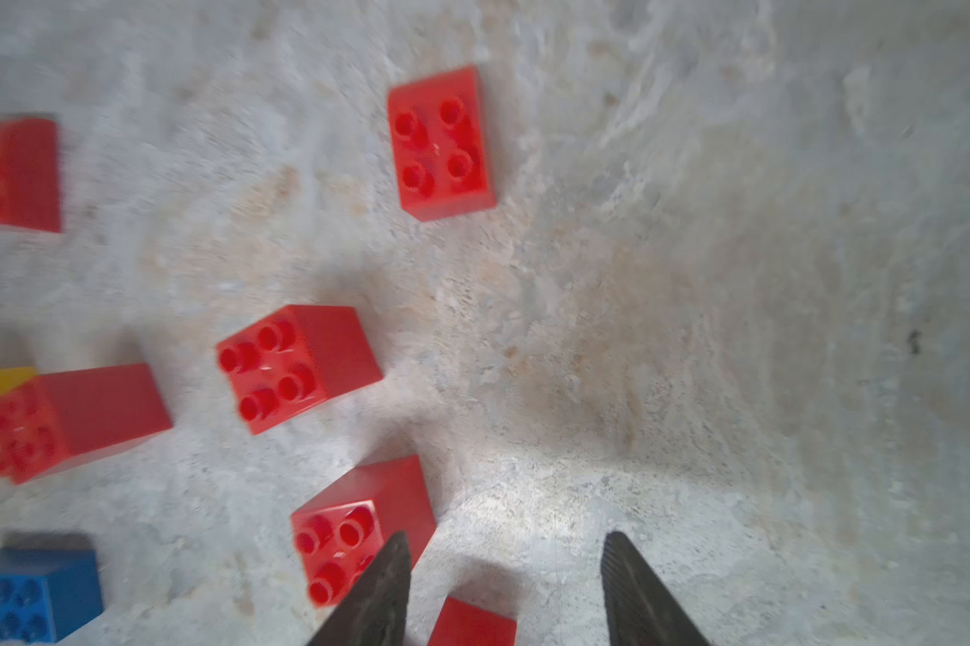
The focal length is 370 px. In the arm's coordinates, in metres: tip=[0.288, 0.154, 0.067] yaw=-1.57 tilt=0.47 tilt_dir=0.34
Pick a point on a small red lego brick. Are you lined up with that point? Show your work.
Small red lego brick: at (299, 358)
Where the gripper would land: (533, 466)
Gap right in the picture: about -0.073 m
Gap up in the picture: about 0.042 m
Picture right, in the arm's axes = (cos(yaw), sin(yaw)) = (cos(-1.57), sin(-1.57)) = (0.001, -1.000)
Picture up, in the arm's axes = (-sin(yaw), cos(yaw)) = (1.000, 0.001)
Move = gap right * picture right + gap up * picture up = -0.073 * (0.001, -1.000) + 0.042 * (1.000, 0.001) = (0.042, 0.073) m
Goal = tip + move = (0.288, 0.154) + (0.042, 0.073) = (0.330, 0.227) m
Length of the move = sqrt(0.042^2 + 0.073^2) = 0.084 m
Lined up (within 0.02 m)? 0.084 >= 0.02, so no
